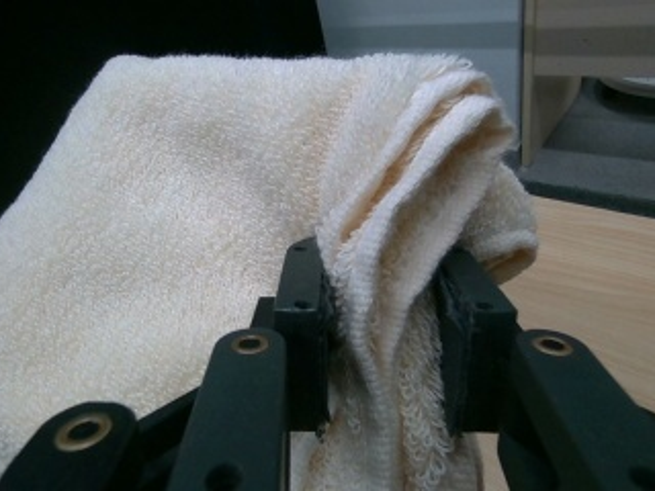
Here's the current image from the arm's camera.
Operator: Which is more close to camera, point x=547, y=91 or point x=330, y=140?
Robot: Point x=330, y=140
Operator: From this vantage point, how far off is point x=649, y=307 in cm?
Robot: 34.2cm
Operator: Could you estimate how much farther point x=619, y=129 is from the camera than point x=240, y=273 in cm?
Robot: 140.8cm
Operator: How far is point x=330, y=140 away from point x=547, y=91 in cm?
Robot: 161.1cm
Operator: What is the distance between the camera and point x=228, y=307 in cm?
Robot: 10.1cm
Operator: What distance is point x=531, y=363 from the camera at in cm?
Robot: 6.4cm
